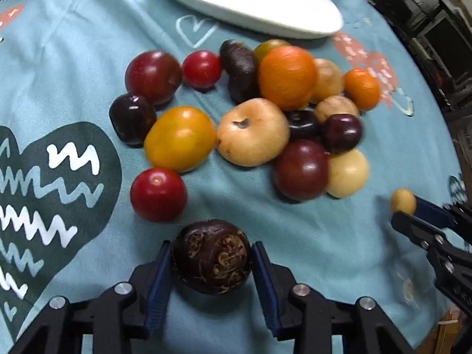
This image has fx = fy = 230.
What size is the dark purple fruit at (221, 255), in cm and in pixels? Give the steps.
Real size: about 3.9 cm
Edge pixels: (174, 263), (249, 251)
Apparent size = sqrt((249 - 174)^2 + (263 - 251)^2) = 76 px
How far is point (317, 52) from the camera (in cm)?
21.0
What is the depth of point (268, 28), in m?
0.17
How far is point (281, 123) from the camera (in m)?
0.13
